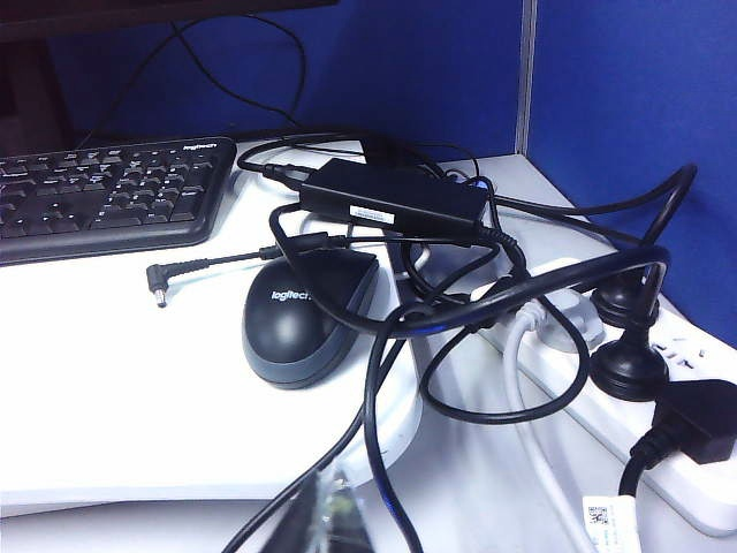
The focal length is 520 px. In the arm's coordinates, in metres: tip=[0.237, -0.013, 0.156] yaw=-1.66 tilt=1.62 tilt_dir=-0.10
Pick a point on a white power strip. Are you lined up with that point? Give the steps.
White power strip: at (645, 427)
Spot straight below the gripper: below the picture
Error right in the picture ~ 0.119 m
Error up in the picture ~ 0.113 m
Picture right, in the arm's axes = (cos(yaw), sin(yaw)) = (cos(-1.66), sin(-1.66)) = (-0.089, -0.996)
Picture up, in the arm's axes = (-sin(yaw), cos(yaw)) = (0.996, -0.089)
Move = error right * picture right + error up * picture up = 0.119 * (-0.089, -0.996) + 0.113 * (0.996, -0.089) = (0.102, -0.129) m
Target = tip + move = (0.237, -0.013) + (0.102, -0.129) = (0.339, -0.142) m
Length of the move = sqrt(0.102**2 + (-0.129)**2) = 0.164 m
Lined up (within 0.02 m)? 0.164 >= 0.02, so no
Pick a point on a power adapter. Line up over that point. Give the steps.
Power adapter: at (392, 196)
Spot straight below the gripper: below the picture
Error right in the picture ~ 0.011 m
Error up in the picture ~ 0.284 m
Picture right, in the arm's axes = (cos(yaw), sin(yaw)) = (cos(-1.66), sin(-1.66)) = (-0.089, -0.996)
Picture up, in the arm's axes = (-sin(yaw), cos(yaw)) = (0.996, -0.089)
Move = error right * picture right + error up * picture up = 0.011 * (-0.089, -0.996) + 0.284 * (0.996, -0.089) = (0.282, -0.036) m
Target = tip + move = (0.237, -0.013) + (0.282, -0.036) = (0.519, -0.049) m
Length of the move = sqrt(0.282**2 + (-0.036)**2) = 0.284 m
Lined up to begin with (within 0.02 m)? 0.284 >= 0.02, so no
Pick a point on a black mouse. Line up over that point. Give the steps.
Black mouse: at (305, 315)
Spot straight below the gripper: below the picture
Error right in the picture ~ -0.030 m
Error up in the picture ~ 0.136 m
Picture right, in the arm's axes = (cos(yaw), sin(yaw)) = (cos(-1.66), sin(-1.66)) = (-0.089, -0.996)
Picture up, in the arm's axes = (-sin(yaw), cos(yaw)) = (0.996, -0.089)
Move = error right * picture right + error up * picture up = -0.030 * (-0.089, -0.996) + 0.136 * (0.996, -0.089) = (0.138, 0.018) m
Target = tip + move = (0.237, -0.013) + (0.138, 0.018) = (0.375, 0.005) m
Length of the move = sqrt(0.138**2 + 0.018**2) = 0.139 m
Lined up to begin with (within 0.02 m)? 0.139 >= 0.02, so no
